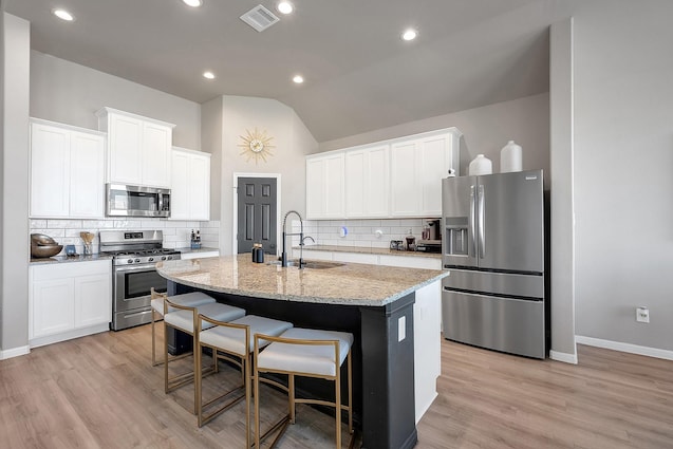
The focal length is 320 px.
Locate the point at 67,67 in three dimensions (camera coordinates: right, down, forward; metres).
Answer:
(-3.41, -1.99, 4.00)

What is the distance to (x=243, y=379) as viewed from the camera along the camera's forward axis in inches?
99.2

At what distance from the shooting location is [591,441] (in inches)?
74.1

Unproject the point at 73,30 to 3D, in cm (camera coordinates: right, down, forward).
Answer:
(-279, -206, 336)

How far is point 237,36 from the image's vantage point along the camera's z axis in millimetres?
3452

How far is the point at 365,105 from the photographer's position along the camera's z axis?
4.71m

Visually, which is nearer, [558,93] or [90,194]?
[558,93]

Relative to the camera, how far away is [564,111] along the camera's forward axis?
9.89 feet

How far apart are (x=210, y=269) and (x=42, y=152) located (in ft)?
8.83

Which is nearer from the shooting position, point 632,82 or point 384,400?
point 384,400

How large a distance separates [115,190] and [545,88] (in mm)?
5365

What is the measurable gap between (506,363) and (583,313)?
4.05ft

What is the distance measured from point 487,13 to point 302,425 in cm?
385

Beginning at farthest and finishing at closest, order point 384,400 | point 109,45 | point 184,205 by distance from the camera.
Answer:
point 184,205
point 109,45
point 384,400

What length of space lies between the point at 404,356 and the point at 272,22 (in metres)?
3.29

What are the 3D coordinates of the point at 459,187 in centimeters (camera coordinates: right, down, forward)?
(134, -40, 344)

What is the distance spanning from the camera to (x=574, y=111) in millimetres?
3438

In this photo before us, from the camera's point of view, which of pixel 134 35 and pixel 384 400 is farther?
pixel 134 35

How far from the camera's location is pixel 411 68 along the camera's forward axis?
3931 millimetres

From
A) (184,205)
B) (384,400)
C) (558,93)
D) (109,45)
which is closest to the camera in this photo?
(384,400)

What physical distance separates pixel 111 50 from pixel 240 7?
190cm

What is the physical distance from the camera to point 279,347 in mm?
1670

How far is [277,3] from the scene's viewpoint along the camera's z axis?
294 centimetres
